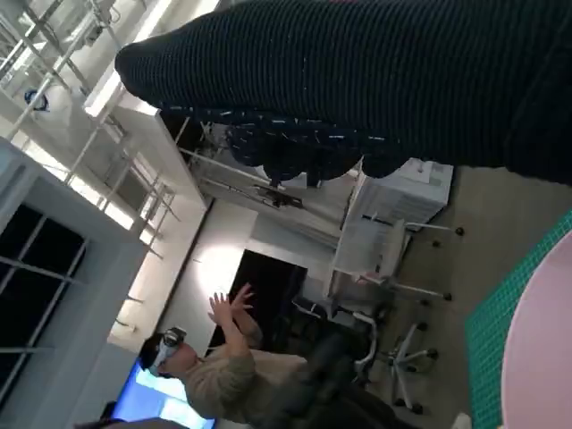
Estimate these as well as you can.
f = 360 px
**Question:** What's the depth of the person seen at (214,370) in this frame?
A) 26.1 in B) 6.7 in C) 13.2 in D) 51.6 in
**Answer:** D

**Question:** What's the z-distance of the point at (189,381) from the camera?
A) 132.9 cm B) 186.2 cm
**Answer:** A

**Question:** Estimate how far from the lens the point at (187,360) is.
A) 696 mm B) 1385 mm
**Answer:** B

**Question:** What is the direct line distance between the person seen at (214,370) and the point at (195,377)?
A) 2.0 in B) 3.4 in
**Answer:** B

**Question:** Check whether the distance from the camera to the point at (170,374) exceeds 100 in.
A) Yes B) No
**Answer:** B

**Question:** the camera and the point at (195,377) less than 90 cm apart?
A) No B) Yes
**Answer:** A

